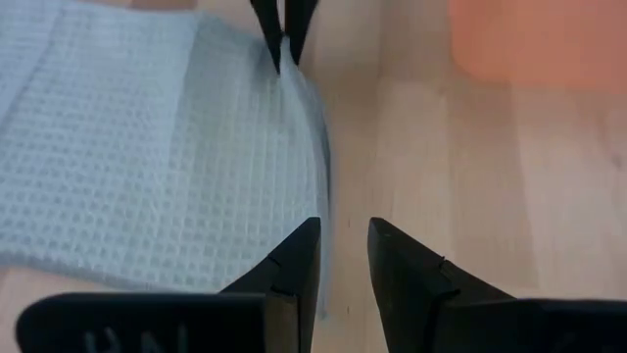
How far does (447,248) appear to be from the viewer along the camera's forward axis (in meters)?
0.17

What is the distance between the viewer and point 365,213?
18.1 centimetres

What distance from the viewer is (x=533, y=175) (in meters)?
0.19

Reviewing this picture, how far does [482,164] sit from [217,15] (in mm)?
211

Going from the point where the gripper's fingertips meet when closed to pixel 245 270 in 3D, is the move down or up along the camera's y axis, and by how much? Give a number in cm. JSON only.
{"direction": "down", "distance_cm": 2.8}

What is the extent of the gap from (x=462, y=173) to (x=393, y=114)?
0.06 metres

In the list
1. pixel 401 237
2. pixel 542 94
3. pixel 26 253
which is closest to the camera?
pixel 401 237

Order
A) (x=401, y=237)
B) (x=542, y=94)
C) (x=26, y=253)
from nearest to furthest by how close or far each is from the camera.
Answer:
(x=401, y=237)
(x=26, y=253)
(x=542, y=94)

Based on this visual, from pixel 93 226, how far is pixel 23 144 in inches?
2.83

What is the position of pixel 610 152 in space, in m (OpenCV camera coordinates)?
(0.189, -0.018, 0.201)

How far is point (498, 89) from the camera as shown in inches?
8.55

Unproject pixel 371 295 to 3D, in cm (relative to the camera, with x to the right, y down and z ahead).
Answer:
(2.9, 6.0, 16.4)

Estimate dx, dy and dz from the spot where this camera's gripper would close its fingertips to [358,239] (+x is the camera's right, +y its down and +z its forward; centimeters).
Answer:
(1.3, 1.4, 6.5)

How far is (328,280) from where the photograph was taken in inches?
6.55

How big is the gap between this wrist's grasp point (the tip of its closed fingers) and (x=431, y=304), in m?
0.05

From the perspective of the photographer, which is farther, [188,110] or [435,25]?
[435,25]

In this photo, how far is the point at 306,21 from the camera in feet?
0.60

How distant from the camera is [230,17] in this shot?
23.2 centimetres

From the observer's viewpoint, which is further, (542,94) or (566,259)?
(542,94)

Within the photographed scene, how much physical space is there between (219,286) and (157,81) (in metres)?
0.14

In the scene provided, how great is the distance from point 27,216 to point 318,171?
162 mm

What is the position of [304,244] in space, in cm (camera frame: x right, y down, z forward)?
(-0.3, 1.7, 8.2)

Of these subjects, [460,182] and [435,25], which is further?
[435,25]

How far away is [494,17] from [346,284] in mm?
232

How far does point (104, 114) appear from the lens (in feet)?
0.65

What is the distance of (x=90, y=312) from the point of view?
1.34 inches

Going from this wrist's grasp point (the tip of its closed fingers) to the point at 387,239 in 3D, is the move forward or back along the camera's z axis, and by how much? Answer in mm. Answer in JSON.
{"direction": "back", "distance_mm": 25}
